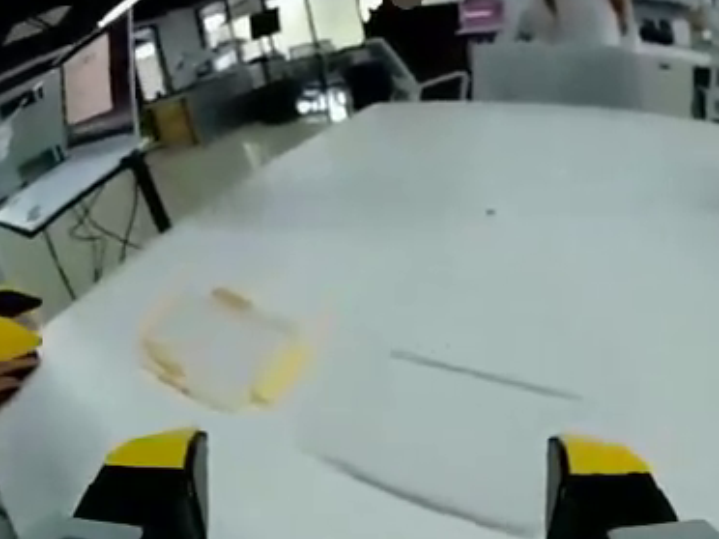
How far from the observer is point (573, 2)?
1733 mm

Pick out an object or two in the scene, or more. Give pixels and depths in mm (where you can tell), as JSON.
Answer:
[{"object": "clear sheet", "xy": [459, 418]}, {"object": "container", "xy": [221, 348], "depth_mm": 370}]

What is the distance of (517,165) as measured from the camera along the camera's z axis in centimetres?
58.9

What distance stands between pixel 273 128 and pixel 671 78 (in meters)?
4.029

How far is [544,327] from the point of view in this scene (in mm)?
312

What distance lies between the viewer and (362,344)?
343 mm

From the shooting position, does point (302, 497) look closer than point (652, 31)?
Yes

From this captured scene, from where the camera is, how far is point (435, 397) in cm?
28.3

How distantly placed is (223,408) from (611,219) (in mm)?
458

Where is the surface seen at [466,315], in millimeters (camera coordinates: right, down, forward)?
(92, 40, 345)

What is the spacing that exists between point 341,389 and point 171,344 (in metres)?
0.198

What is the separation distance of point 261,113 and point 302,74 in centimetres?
69.9

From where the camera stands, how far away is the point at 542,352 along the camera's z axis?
29.3cm

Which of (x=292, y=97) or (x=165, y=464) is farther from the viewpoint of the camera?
(x=292, y=97)

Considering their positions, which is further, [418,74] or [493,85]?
[418,74]

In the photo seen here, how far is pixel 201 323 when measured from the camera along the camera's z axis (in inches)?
16.05

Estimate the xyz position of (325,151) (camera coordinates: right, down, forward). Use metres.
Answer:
(-0.070, -0.241, 0.815)

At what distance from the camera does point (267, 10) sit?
4.086 metres
